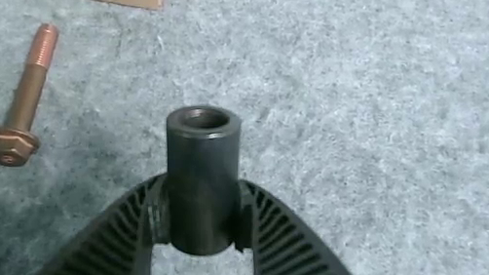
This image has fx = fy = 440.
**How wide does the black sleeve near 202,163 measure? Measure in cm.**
1.8 cm

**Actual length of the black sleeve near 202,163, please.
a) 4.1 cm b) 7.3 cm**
a

